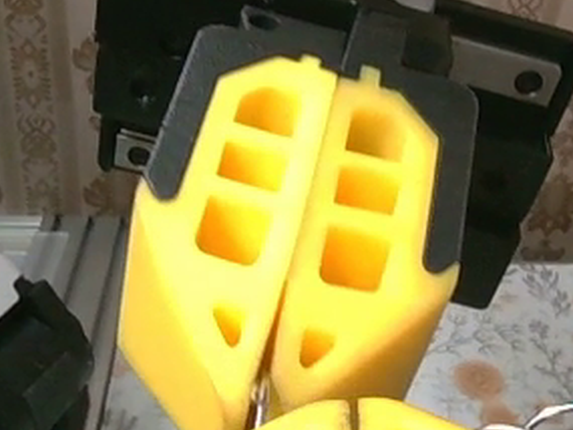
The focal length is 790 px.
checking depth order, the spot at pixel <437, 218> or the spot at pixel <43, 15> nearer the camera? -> The spot at pixel <437, 218>.
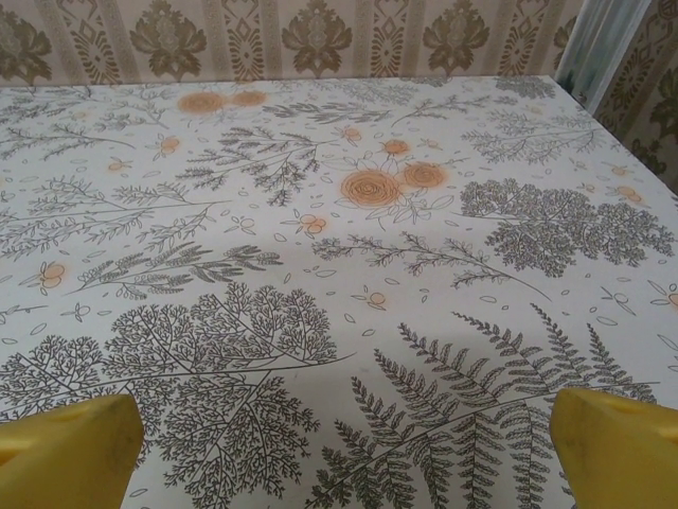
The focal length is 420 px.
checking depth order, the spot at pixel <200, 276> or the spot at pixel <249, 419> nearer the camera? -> The spot at pixel <249, 419>.
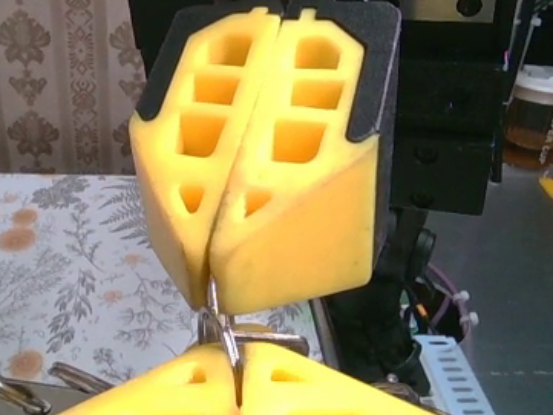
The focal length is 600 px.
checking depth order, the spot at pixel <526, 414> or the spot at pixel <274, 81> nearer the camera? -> The spot at pixel <274, 81>.
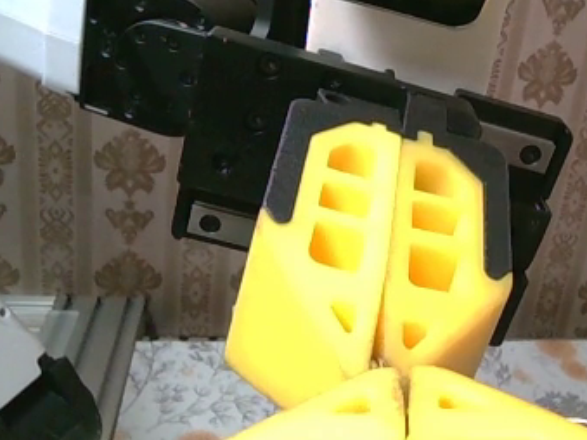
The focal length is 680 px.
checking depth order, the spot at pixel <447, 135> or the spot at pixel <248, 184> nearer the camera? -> The spot at pixel <447, 135>.
